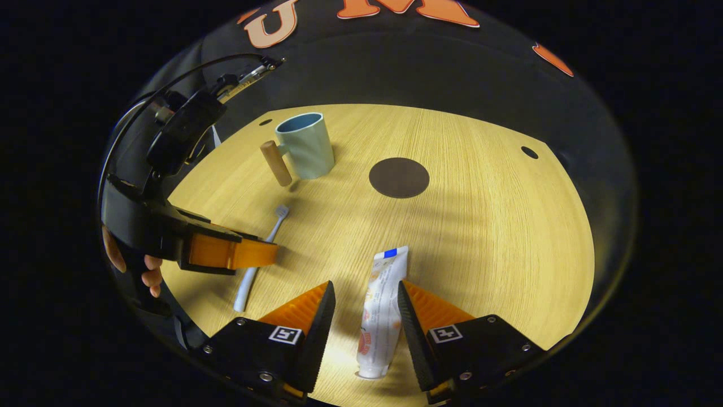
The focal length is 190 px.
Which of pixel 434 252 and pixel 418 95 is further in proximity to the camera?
pixel 418 95

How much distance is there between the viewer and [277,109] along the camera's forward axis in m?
0.542

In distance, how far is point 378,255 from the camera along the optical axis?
0.590 feet

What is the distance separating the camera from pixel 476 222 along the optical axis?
19.1 centimetres

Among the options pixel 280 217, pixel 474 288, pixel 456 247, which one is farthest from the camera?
pixel 280 217

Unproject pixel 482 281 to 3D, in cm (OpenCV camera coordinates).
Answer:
(12.7, 8.8, 14.7)

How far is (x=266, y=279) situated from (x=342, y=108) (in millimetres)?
500

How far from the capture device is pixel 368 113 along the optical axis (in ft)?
1.305

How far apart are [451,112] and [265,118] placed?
2.035ft

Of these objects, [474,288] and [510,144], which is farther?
[510,144]

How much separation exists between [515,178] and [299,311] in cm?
36.5

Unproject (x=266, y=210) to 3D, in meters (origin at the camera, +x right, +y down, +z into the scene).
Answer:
(-0.142, 0.002, 0.236)

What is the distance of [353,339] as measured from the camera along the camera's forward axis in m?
0.128

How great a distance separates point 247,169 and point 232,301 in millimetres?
286

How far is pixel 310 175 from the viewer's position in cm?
25.7

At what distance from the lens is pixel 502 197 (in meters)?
0.208

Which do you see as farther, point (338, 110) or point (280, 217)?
point (338, 110)

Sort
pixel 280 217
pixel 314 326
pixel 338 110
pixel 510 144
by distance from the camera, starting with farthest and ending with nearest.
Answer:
pixel 338 110, pixel 510 144, pixel 280 217, pixel 314 326

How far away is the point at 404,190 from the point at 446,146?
15.0cm

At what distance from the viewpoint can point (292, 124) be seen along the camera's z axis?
23.6 centimetres

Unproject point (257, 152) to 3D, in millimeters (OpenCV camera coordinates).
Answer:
(-247, -147, 348)

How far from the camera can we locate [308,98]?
19.66 inches

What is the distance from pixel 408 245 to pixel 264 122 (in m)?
0.616
